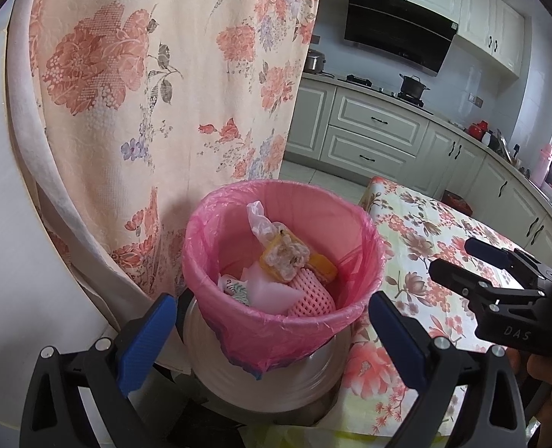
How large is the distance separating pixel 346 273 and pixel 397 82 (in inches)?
83.36

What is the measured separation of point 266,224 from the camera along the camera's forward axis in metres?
0.34

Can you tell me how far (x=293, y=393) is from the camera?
299mm

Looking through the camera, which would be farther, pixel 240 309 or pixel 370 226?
pixel 370 226

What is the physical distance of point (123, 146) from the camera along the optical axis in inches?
6.16

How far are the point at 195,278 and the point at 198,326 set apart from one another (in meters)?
0.21

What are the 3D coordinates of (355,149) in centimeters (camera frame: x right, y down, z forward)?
(62.3, -58.3, 169.0)

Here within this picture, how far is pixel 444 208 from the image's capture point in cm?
55.1

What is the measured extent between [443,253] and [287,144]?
5.483 ft

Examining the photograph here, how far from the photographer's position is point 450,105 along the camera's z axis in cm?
151.5

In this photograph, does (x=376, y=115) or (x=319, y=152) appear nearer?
(x=376, y=115)

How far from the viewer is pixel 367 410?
7.13 inches

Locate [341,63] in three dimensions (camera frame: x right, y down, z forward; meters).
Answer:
(0.607, -1.471, 1.719)

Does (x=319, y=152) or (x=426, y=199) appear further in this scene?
(x=319, y=152)

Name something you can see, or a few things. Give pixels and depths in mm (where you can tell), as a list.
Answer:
- floral curtain (167, 93): 221 mm
- pink bag (235, 223): 359 mm
- pink foam net (309, 296)
- white wall (4, 245)
- floral cloth (418, 245): 403 mm

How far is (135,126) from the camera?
0.16 metres

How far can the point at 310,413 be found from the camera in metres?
0.30

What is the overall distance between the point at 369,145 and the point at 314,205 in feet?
5.04
